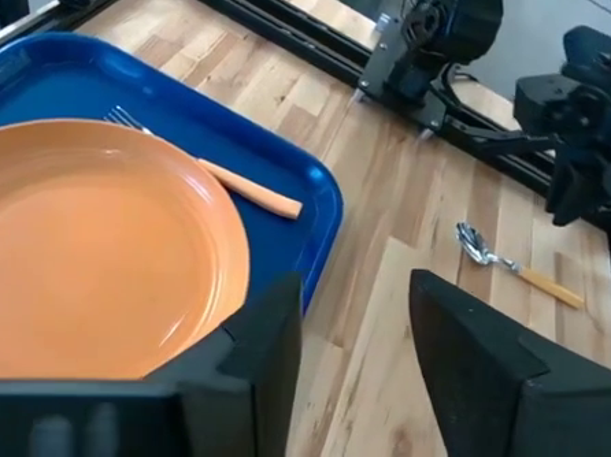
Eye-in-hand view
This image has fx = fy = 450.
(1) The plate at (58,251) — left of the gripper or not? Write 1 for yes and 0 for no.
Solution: 1
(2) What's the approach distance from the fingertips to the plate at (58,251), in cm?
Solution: 21.7
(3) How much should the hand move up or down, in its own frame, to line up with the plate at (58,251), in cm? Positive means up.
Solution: -8.9
